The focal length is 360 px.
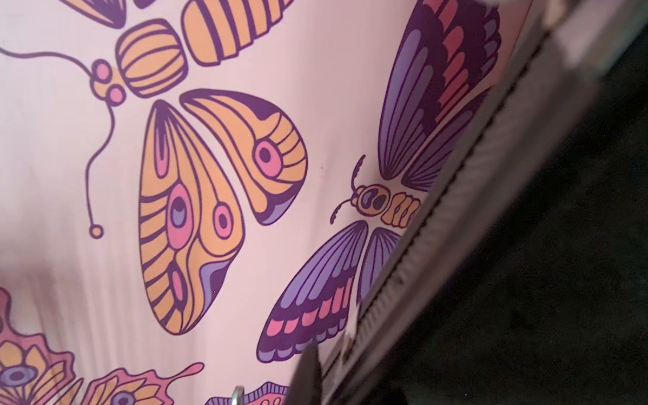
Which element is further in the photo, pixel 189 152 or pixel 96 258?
pixel 96 258

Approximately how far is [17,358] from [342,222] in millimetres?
243

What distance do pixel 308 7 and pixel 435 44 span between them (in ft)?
0.315

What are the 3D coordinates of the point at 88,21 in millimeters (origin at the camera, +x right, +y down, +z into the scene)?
(-113, -82, 174)

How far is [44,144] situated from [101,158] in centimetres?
2.7

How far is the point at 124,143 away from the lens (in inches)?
8.40

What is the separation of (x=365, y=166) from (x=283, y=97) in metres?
0.089

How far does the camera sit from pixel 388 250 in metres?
0.351

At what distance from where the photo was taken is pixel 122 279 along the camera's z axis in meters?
0.267

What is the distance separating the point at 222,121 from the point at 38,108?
3.54 inches

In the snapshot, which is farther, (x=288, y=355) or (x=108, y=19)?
(x=288, y=355)

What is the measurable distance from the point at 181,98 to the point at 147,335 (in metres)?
0.188

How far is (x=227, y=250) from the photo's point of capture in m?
0.285

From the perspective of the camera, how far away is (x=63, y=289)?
25.6 cm

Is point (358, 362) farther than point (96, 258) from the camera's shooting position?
No

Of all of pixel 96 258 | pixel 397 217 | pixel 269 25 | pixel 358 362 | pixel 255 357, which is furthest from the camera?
pixel 255 357

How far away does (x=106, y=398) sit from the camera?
0.330m

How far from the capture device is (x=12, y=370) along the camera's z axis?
0.280 m

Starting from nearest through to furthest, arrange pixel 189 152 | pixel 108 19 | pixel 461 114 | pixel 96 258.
pixel 108 19
pixel 189 152
pixel 96 258
pixel 461 114

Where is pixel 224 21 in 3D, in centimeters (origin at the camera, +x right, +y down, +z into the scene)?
(-5.4, -9.2, 19.2)

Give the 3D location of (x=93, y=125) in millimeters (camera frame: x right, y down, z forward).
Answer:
(-125, -40, 203)

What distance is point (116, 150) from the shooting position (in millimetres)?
214

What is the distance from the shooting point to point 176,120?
21.6 cm
